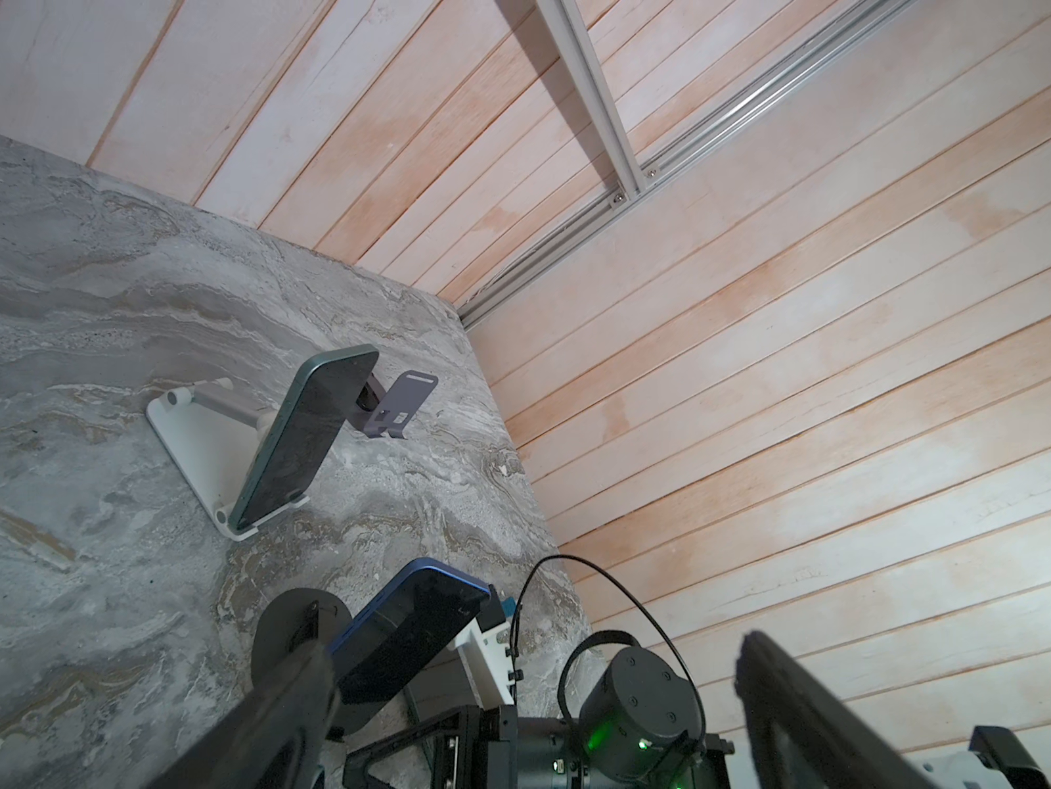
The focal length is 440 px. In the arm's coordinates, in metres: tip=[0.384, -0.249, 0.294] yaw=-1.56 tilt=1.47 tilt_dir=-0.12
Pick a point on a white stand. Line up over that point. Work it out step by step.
White stand: pixel (188, 444)
Spot straight below the gripper: below the picture
Offset right in the picture ≈ -0.064 m
Offset up in the picture ≈ 0.204 m
Picture right, in the arm's axes = (cos(yaw), sin(yaw)) = (cos(-1.56), sin(-1.56)) = (0.011, -1.000)
Picture up, in the arm's axes = (-sin(yaw), cos(yaw)) = (1.000, 0.011)
Move = offset right * picture right + offset up * picture up = -0.064 * (0.011, -1.000) + 0.204 * (1.000, 0.011) = (0.203, 0.066) m
Target = tip + move = (0.384, -0.249) + (0.203, 0.066) = (0.587, -0.183) m
Distance to move = sqrt(0.203^2 + 0.066^2) = 0.213 m
Lined up before moving (within 0.02 m)? 0.213 >= 0.02, so no
